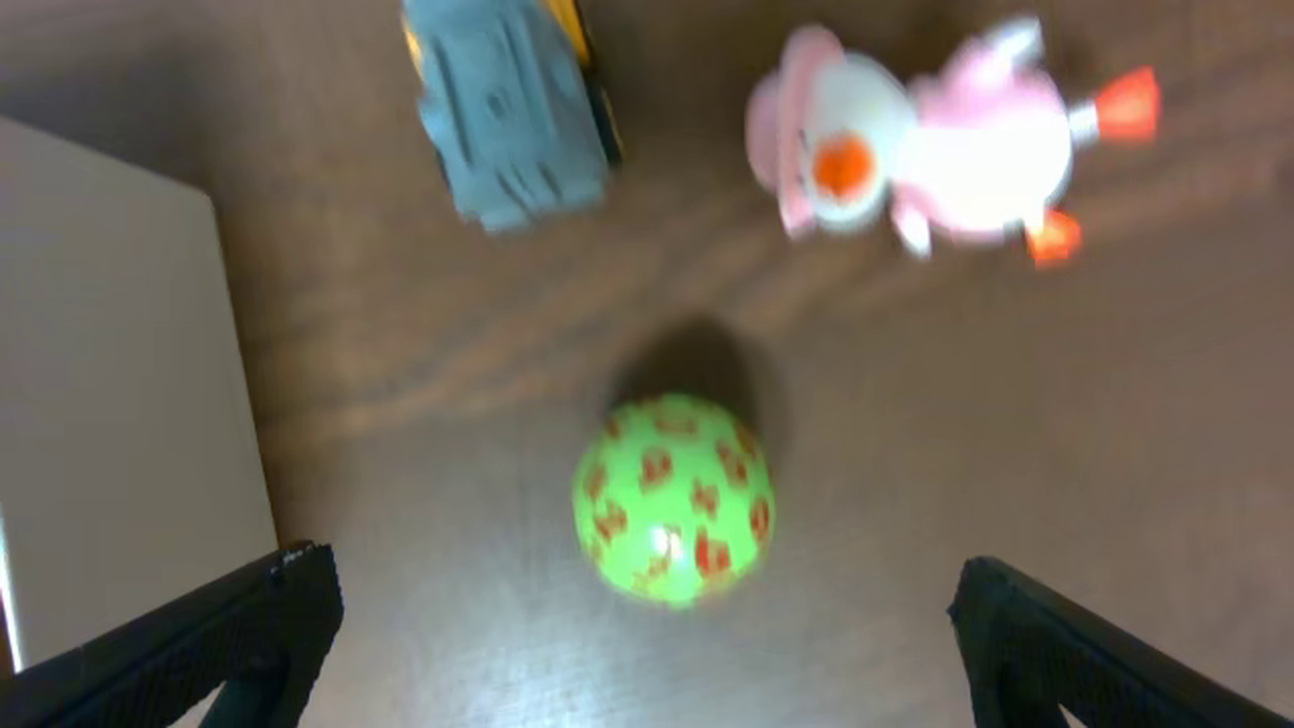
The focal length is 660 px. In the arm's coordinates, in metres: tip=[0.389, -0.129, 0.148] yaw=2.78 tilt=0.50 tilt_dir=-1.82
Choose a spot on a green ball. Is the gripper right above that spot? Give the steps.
Green ball: at (676, 512)
Going straight down, the gripper lands at: (661, 506)
Error right in the picture ≈ 0.005 m
Error up in the picture ≈ -0.001 m
Picture right, in the arm's axes = (cos(yaw), sin(yaw)) = (cos(2.78), sin(2.78)) = (-0.935, 0.354)
Picture up, in the arm's axes = (-sin(yaw), cos(yaw)) = (-0.354, -0.935)
Move = error right * picture right + error up * picture up = 0.005 * (-0.935, 0.354) + (-0.001) * (-0.354, -0.935) = (-0.004, 0.003) m
Target = tip + move = (0.389, -0.129) + (-0.004, 0.003) = (0.385, -0.126) m
Distance to move = sqrt((-0.004)^2 + 0.003^2) = 0.005 m
Lined up (within 0.02 m)? 0.005 < 0.02, so yes
